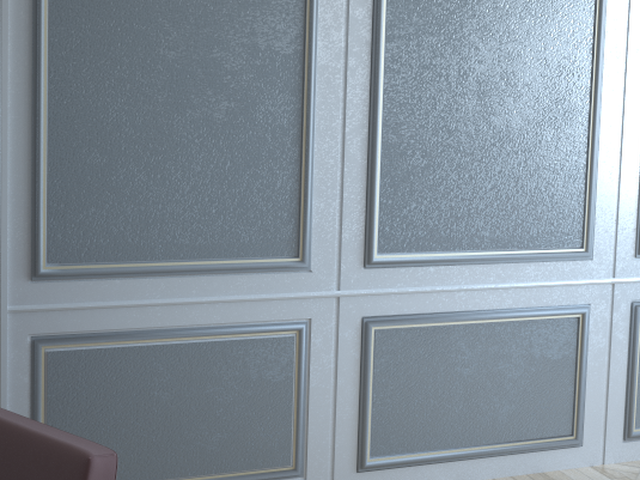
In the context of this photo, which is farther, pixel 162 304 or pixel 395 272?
pixel 395 272

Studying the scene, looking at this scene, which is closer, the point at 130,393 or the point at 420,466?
the point at 130,393

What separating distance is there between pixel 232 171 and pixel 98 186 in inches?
15.4

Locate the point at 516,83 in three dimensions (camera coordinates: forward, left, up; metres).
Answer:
(3.43, -0.64, 0.51)

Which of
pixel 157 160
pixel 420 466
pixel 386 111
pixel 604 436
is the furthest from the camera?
pixel 604 436

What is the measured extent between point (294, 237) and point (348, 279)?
9.0 inches

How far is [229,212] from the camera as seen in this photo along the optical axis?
3164 millimetres

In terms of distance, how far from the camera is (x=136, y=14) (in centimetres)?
298

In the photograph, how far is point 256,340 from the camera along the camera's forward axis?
3.25 metres

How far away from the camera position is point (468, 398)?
139 inches

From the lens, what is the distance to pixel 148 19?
300 centimetres

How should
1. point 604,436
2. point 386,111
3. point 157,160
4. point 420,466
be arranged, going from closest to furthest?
point 157,160
point 386,111
point 420,466
point 604,436

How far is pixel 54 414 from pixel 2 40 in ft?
3.47

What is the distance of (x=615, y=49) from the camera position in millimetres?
3538

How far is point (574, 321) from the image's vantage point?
3643mm

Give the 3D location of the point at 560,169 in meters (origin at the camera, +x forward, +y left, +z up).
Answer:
(3.53, -0.81, 0.24)

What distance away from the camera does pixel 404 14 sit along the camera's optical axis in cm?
326

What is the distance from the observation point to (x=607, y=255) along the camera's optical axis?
12.0 ft

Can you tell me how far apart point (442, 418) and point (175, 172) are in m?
1.21

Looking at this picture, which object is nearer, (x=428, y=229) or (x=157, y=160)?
(x=157, y=160)

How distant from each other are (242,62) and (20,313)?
945mm

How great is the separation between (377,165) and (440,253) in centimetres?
37

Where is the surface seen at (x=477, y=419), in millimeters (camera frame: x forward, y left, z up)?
(3566, -529, -598)
